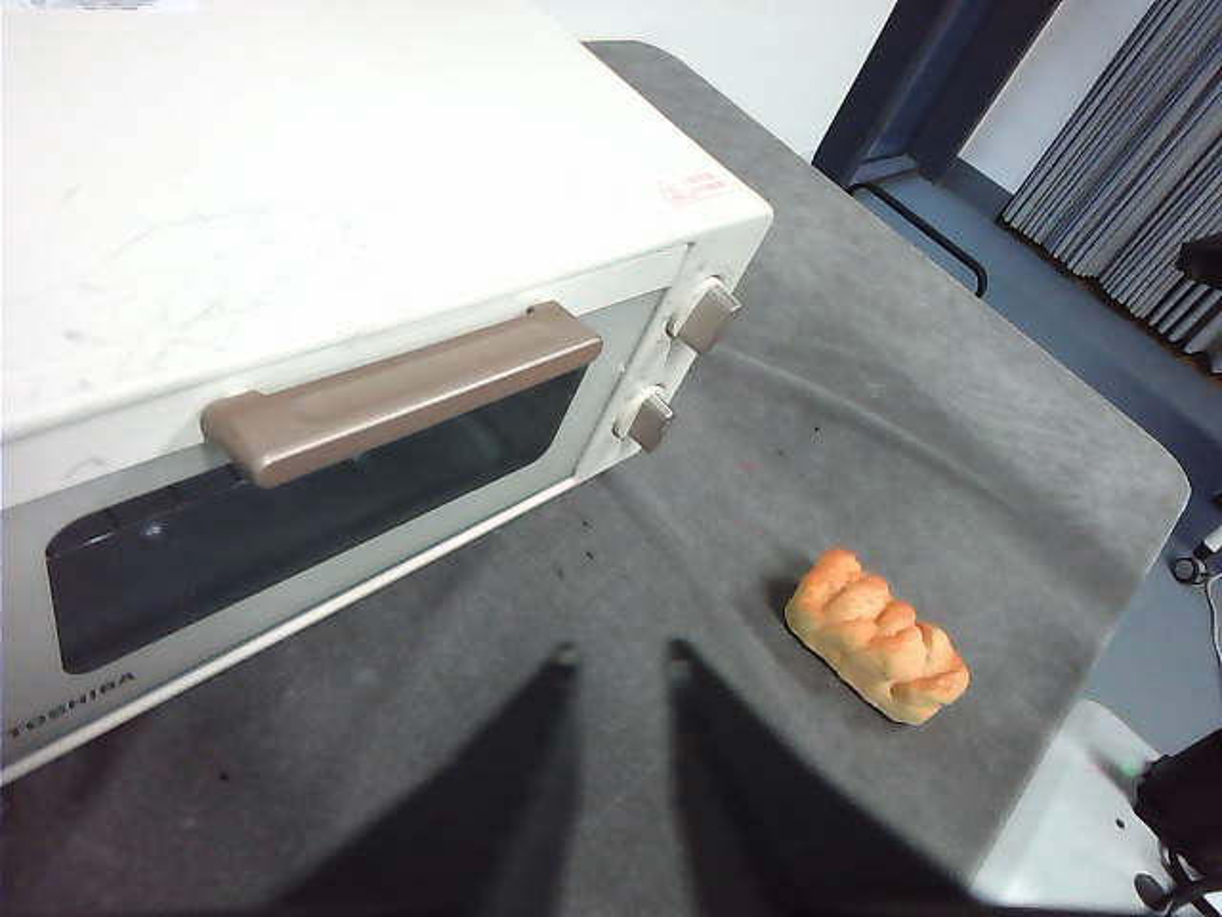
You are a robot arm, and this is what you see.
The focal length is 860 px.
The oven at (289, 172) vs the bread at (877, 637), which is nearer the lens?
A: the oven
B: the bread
A: the oven

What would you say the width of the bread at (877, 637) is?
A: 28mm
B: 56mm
B: 56mm

